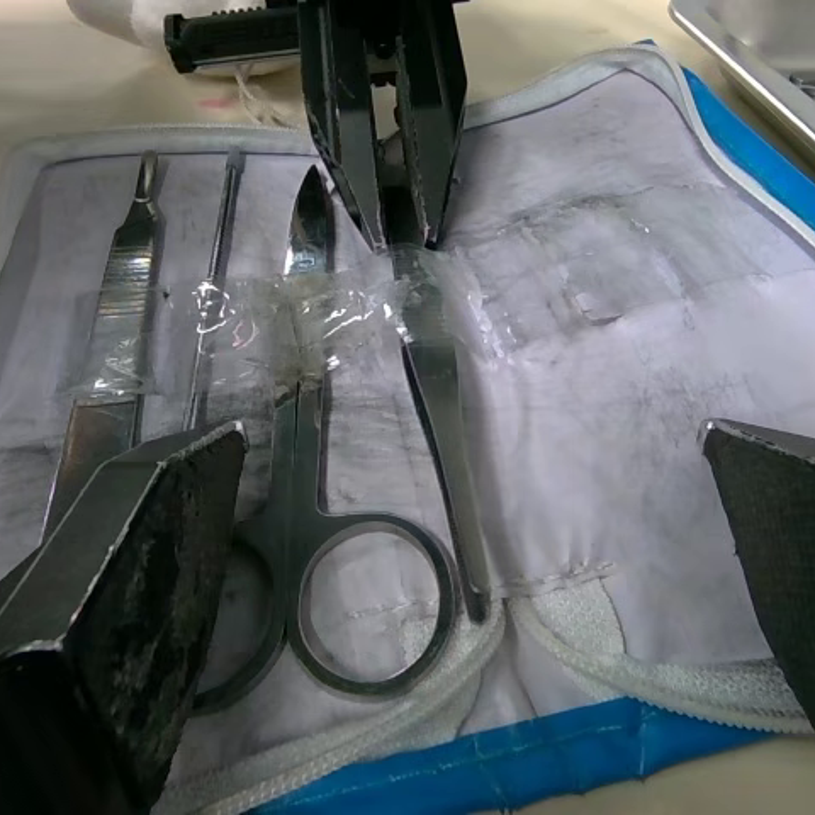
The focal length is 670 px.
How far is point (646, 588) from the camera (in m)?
0.09
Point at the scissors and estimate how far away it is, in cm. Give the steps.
Location: (294, 530)
Endpoints: (257, 516), (447, 560)
Span in pixels = √((447 − 257)² + (560 − 516)²) = 195 px
Real span ≈ 3.0 cm
Depth = focal length × real span ÷ span in pixels = 670 × 3.0 ÷ 195 = 10.3 cm
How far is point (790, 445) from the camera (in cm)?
8.0
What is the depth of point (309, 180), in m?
0.16
